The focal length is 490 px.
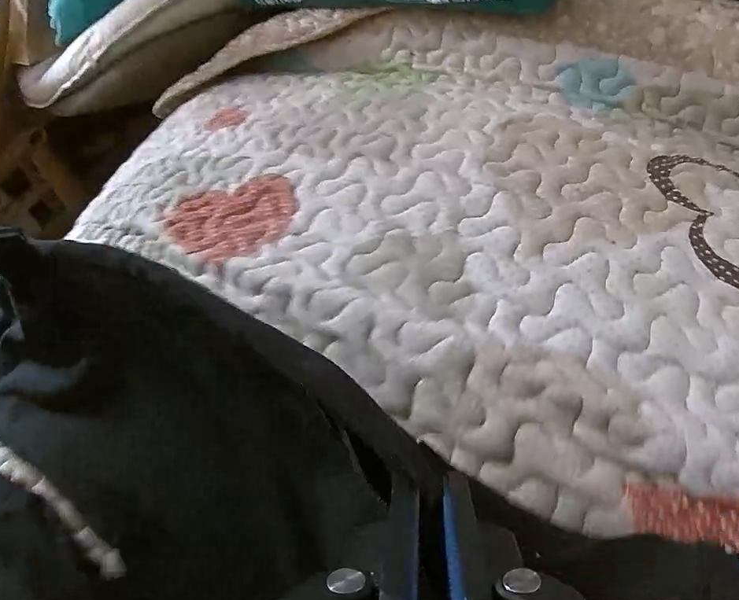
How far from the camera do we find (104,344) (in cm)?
22.2

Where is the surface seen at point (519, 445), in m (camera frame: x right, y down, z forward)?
(0.057, 0.055, 0.173)

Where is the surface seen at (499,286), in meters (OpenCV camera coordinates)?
(0.059, -0.007, 0.218)

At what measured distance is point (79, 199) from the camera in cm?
83.7

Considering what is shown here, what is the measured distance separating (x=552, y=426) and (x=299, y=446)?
10.0 cm

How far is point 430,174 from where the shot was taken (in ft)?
0.889

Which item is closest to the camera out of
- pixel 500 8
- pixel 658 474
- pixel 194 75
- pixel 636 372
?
pixel 658 474

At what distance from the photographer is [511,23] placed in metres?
0.311

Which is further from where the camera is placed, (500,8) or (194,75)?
(194,75)

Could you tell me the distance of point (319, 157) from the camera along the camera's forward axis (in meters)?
0.302

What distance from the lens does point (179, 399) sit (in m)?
0.210

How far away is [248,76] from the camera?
422 mm

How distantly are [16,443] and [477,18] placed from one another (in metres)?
0.422

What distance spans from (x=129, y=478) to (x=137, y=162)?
285 millimetres

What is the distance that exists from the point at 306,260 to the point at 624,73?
0.819 feet

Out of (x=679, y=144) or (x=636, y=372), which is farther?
(x=679, y=144)

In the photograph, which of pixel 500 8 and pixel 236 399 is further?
pixel 500 8

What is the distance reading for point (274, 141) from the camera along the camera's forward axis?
0.326m

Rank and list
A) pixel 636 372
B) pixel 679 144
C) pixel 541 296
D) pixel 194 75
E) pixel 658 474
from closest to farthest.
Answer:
pixel 658 474, pixel 636 372, pixel 541 296, pixel 679 144, pixel 194 75

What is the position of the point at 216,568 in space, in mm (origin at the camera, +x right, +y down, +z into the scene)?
(-65, 106, 169)

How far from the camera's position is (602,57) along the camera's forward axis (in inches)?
11.16

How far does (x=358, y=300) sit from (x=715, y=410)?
0.546 ft

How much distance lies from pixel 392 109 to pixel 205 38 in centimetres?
27.3
